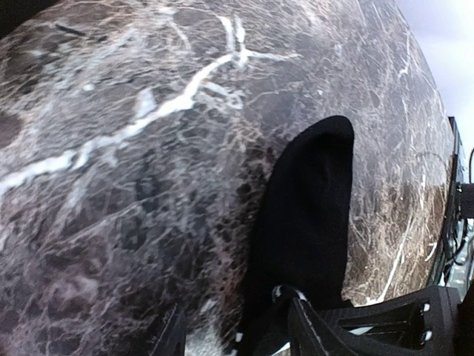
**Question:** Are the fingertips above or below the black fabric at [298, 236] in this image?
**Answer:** below

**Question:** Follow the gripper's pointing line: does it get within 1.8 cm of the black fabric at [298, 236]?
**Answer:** no

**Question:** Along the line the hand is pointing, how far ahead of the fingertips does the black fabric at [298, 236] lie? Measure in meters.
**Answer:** 0.039 m

